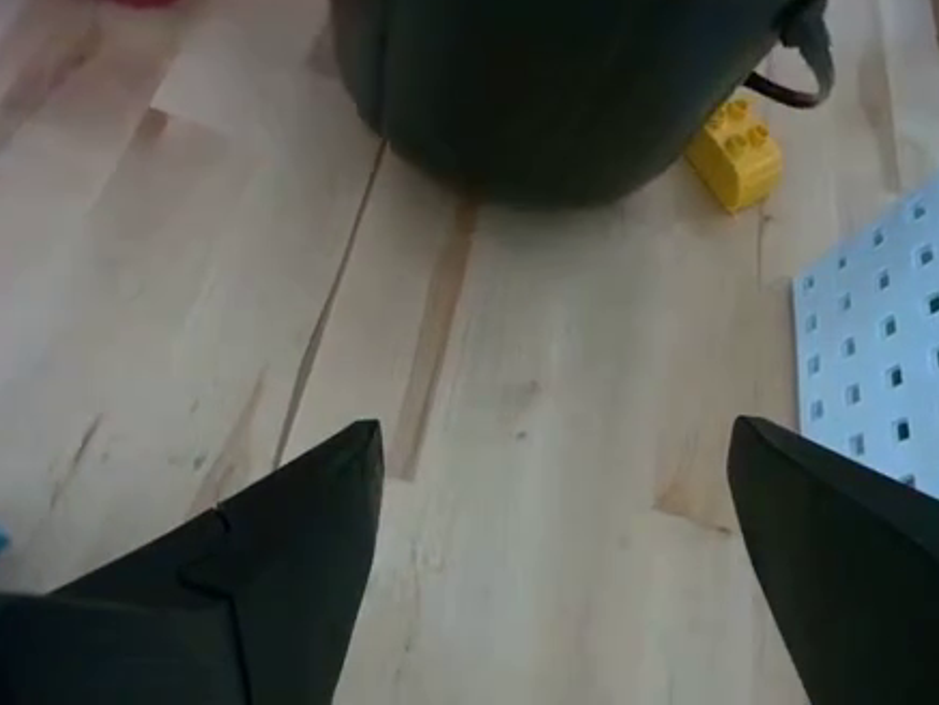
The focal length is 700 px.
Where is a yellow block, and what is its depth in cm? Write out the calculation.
Pixel: (731, 153)
Opposite edges: (706, 180), (768, 132)
Apparent size = √((768 − 706)² + (180 − 132)²) = 78 px
Physical size ≈ 3.7 cm
Depth = focal length × physical size ÷ apparent size = 700 × 3.7 ÷ 78 = 33.2 cm
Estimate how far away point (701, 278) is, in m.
0.31
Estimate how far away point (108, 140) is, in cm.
24.8
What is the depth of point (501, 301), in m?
0.27
